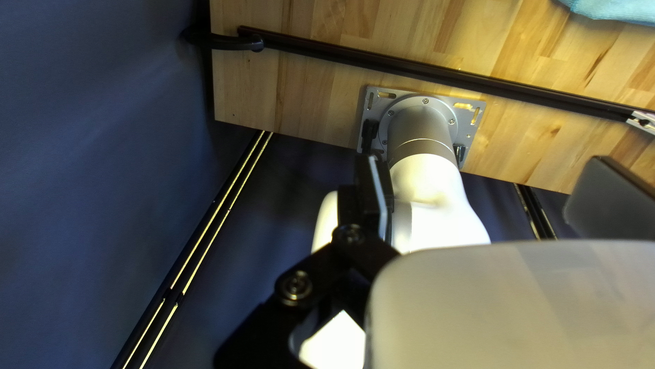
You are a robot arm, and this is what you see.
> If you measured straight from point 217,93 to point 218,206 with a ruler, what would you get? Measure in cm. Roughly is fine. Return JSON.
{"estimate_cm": 29}
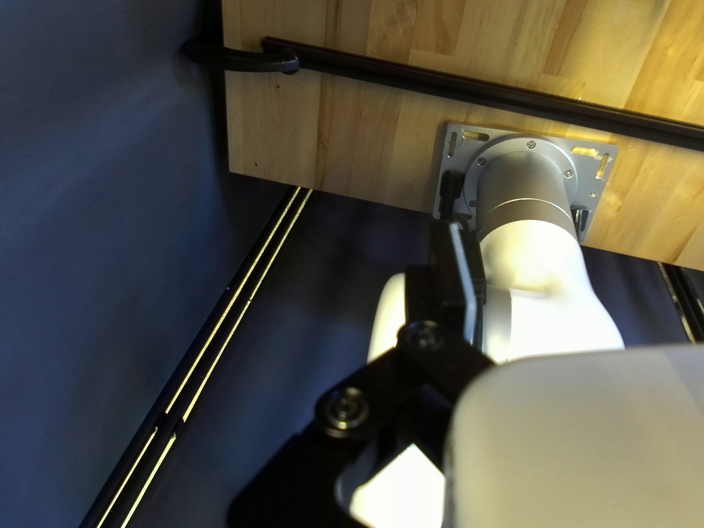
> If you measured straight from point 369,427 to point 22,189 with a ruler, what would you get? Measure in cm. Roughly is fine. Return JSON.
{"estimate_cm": 37}
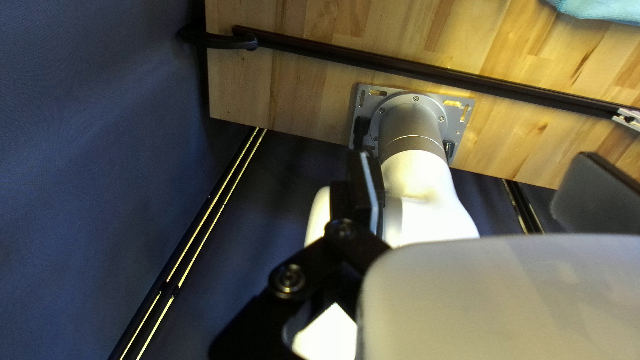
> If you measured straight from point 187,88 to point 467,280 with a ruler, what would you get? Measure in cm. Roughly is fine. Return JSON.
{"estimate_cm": 59}
